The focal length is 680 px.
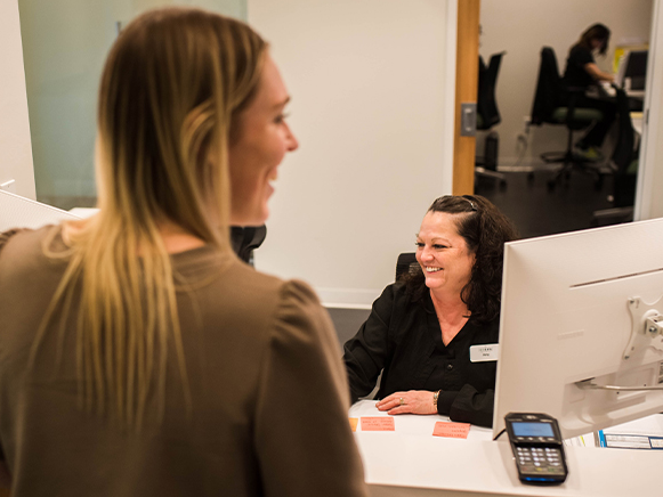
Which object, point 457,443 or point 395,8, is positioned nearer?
point 457,443

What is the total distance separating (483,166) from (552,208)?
49.0 inches

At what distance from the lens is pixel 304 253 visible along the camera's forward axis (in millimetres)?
4282

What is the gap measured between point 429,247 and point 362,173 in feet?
7.01

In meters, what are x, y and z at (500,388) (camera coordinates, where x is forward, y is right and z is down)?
(1.30, 0.32, 0.27)

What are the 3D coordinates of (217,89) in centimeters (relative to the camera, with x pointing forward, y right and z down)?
(63, -11, -15)

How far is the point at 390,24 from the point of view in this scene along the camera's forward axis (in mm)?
3820

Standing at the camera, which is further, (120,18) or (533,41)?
(533,41)

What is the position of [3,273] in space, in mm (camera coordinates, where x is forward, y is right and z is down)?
(698, -344, 26)

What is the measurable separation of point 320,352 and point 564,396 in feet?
2.92

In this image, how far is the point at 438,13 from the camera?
3.77m

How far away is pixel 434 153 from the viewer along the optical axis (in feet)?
13.0

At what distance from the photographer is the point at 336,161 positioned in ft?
13.4

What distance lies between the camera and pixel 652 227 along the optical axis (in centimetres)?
138

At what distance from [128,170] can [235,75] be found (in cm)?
14

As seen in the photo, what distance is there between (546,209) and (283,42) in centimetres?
323

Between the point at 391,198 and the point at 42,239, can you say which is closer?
the point at 42,239

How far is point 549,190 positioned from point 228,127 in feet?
21.8

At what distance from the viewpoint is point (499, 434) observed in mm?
1351

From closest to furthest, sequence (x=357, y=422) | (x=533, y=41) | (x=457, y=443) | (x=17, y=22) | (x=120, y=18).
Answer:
(x=457, y=443)
(x=357, y=422)
(x=17, y=22)
(x=120, y=18)
(x=533, y=41)

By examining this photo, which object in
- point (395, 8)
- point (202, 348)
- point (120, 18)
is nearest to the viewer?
point (202, 348)

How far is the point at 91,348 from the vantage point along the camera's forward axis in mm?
636

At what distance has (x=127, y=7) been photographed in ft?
10.3
